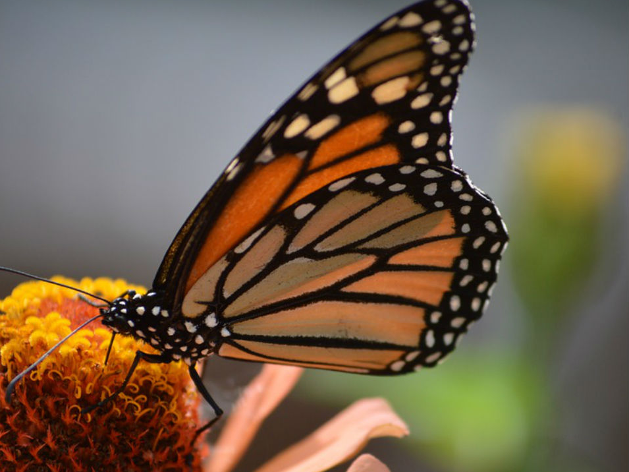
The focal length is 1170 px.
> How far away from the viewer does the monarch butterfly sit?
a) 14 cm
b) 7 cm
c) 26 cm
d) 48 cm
a
